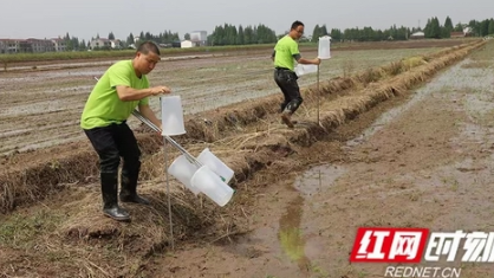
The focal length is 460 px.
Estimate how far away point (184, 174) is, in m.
4.121
